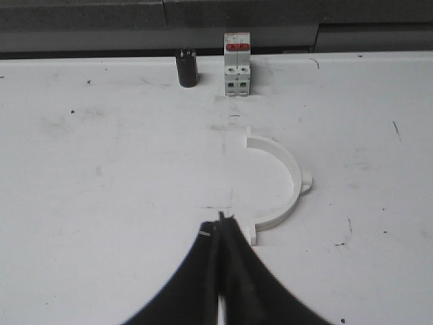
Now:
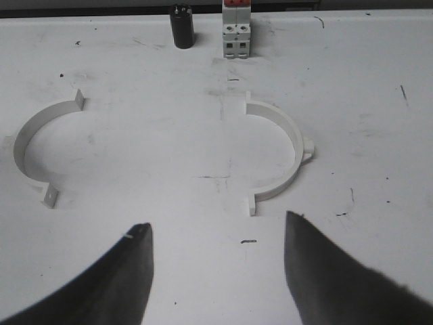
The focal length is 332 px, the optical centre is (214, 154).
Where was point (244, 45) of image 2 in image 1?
[244, 84]
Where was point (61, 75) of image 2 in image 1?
[73, 111]
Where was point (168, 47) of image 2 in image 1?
[174, 86]
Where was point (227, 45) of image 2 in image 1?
[229, 84]
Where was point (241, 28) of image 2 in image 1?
[242, 69]
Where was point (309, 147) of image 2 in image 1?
[307, 179]
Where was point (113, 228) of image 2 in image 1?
[117, 258]
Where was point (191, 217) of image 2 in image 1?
hidden
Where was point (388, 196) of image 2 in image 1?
[384, 226]
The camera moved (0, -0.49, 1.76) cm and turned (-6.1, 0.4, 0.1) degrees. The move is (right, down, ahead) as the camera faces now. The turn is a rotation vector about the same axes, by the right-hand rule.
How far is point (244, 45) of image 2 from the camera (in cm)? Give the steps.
Same point in image 1: (244, 84)
Lens distortion: small
With the camera's turn undone = (244, 84) rotated by (6.1, -0.4, -0.1) degrees = (242, 46)
Shift in x = 242 - 244 = -2 px, too small to triangulate
Depth ≈ 43.6 cm
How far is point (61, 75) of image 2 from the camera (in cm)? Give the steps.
Same point in image 1: (73, 111)
Lens distortion: small
With the camera's turn undone = (73, 111) rotated by (6.1, -0.4, -0.1) degrees = (67, 74)
Shift in x = 67 - 61 = 6 px, too small to triangulate
Depth ≈ 45.6 cm
